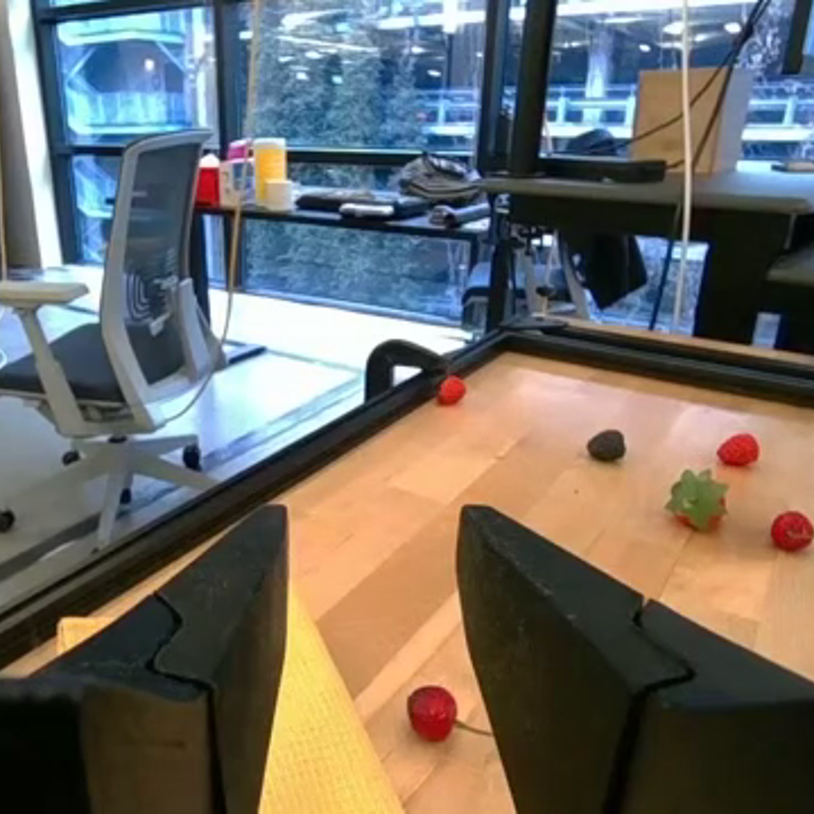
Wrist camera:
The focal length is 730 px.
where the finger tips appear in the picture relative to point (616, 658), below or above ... above
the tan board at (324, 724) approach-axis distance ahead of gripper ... 0.143 meters
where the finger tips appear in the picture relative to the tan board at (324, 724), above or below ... above
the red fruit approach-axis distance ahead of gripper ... 0.153 meters
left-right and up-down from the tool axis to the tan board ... 0.004 meters left, 0.169 meters down
